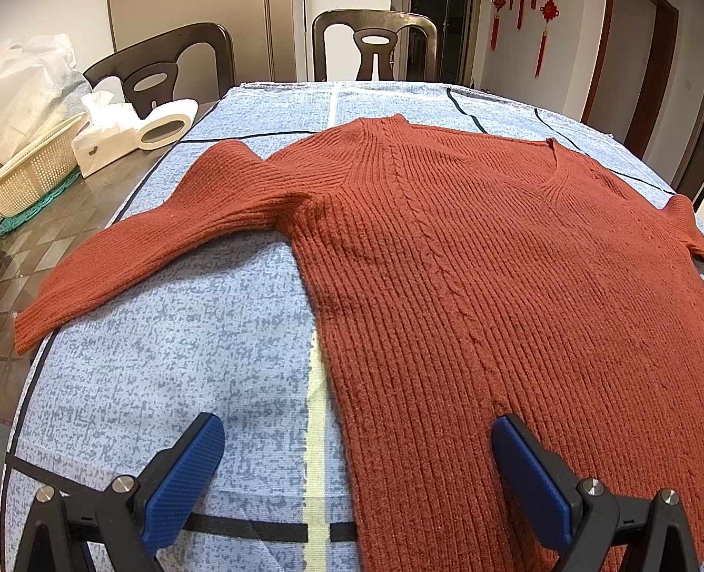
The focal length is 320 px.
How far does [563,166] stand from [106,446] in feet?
1.327

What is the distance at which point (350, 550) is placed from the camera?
0.076 m

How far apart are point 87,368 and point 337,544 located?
0.137m

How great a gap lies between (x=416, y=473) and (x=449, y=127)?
337 mm

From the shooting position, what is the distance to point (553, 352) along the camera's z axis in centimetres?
11.9

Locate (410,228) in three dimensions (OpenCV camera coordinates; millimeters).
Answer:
(31, -31, 171)

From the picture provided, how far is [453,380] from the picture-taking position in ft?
0.369

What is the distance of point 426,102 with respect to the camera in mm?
384

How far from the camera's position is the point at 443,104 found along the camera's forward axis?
38.4 cm

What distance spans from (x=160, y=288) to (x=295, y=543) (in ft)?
0.445

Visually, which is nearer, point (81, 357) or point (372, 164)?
point (81, 357)

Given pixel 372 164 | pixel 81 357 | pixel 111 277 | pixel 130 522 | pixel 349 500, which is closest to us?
pixel 130 522

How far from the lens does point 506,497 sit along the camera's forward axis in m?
0.081

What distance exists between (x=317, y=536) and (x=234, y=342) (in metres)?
0.083

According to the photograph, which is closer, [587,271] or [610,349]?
[610,349]

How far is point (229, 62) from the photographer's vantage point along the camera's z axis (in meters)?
0.548

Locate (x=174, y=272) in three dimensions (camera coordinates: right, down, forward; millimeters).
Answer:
(-95, -9, 156)

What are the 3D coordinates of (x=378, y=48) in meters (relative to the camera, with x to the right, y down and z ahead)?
(0.081, -0.764, 0.833)

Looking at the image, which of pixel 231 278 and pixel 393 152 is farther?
pixel 393 152

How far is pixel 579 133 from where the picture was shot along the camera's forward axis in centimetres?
40.4

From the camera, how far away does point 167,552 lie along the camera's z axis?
68 mm

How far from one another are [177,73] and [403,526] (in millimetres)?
835

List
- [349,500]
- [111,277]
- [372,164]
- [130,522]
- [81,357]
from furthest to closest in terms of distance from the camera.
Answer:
[372,164]
[111,277]
[81,357]
[349,500]
[130,522]
